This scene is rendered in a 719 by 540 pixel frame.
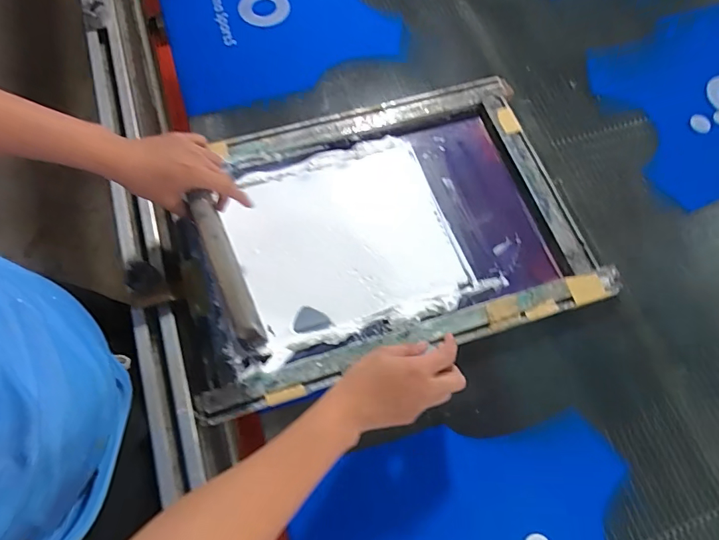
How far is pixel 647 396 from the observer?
0.58 metres

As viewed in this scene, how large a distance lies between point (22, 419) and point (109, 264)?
1459mm

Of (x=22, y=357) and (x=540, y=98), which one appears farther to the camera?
(x=540, y=98)

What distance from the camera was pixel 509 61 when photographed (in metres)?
1.11

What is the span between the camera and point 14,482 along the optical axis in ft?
1.00

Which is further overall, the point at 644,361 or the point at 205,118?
the point at 205,118

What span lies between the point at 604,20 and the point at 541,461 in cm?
97.2

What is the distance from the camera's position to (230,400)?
1.803 feet

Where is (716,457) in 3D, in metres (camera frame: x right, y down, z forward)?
(0.457, 0.240, 0.565)

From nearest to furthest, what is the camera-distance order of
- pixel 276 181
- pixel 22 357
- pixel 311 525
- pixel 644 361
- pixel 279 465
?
pixel 22 357 < pixel 279 465 < pixel 311 525 < pixel 644 361 < pixel 276 181

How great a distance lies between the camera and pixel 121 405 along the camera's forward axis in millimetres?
475

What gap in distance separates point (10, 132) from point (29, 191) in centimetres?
133.1

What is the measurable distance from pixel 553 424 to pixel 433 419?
0.511 feet

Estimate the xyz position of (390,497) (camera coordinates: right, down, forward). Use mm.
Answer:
(38, 276, 537)

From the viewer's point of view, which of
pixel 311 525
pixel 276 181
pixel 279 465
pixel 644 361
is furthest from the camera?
pixel 276 181

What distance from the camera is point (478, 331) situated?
590 mm

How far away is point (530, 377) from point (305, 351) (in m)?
0.30

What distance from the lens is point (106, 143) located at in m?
0.47

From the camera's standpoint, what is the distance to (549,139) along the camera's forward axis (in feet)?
2.46

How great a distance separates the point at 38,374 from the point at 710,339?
776 millimetres

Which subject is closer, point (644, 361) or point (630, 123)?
point (644, 361)

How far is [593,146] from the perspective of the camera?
750 millimetres

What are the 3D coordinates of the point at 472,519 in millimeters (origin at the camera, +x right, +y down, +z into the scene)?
(136, 301, 533)
